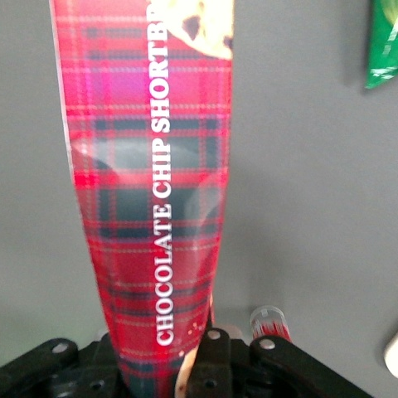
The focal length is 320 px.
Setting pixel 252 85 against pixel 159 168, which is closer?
pixel 159 168

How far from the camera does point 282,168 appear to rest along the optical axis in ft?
1.348

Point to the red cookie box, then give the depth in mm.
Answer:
[150,191], 80 mm

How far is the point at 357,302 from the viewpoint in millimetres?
455

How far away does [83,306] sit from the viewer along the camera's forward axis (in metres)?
0.470

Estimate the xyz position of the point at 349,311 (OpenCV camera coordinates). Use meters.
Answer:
(0.215, 0.161, 0.459)

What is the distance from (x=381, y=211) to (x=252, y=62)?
0.253 meters

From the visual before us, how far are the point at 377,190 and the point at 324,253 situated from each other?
0.348ft

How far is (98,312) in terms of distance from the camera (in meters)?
0.472

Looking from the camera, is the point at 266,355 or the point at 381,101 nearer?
the point at 266,355

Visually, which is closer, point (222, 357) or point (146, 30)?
point (146, 30)

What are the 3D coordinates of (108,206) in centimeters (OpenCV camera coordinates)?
(-2.2, 0.2, 8.0)

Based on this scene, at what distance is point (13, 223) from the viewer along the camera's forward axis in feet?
1.447

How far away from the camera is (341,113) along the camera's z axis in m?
0.393

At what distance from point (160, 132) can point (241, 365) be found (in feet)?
0.262

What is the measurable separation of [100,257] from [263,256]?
1.249ft

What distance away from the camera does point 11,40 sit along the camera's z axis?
38.2 cm

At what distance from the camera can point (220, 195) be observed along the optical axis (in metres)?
0.087
